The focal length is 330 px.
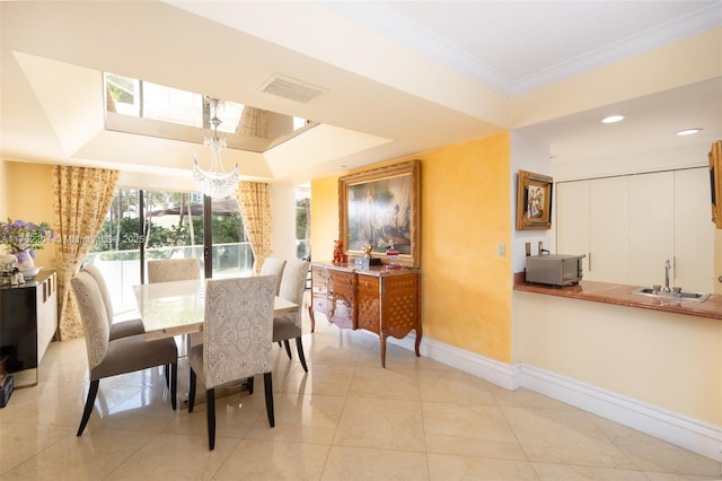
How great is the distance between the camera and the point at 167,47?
1573 millimetres

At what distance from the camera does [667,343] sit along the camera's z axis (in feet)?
7.20

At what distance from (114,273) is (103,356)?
3041mm

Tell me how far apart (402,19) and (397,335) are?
8.92 feet

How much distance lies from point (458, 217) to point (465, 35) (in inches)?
64.5

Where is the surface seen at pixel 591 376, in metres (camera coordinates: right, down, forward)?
(1.77, 1.05, 2.54)

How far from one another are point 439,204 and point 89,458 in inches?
131

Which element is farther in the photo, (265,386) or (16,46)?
(265,386)

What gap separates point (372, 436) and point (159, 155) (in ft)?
13.1

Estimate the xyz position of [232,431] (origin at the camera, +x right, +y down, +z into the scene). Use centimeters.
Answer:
(-87, 130, 225)

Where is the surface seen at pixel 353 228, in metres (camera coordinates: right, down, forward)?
(-0.10, -0.16, 4.54)

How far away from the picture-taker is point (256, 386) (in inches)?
115

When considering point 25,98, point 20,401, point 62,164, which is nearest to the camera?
point 25,98

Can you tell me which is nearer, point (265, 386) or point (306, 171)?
point (265, 386)

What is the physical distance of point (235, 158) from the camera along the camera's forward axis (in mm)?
4781

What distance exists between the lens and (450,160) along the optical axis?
3330mm

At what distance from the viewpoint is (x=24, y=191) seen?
3.99m

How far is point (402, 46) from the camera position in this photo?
6.63 feet

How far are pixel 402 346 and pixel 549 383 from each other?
1.57m

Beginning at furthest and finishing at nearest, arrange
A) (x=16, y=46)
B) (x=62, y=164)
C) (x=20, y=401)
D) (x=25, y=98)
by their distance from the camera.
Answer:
(x=62, y=164) → (x=20, y=401) → (x=25, y=98) → (x=16, y=46)

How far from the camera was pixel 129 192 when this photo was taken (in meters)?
4.75

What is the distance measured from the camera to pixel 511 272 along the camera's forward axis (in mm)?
2867
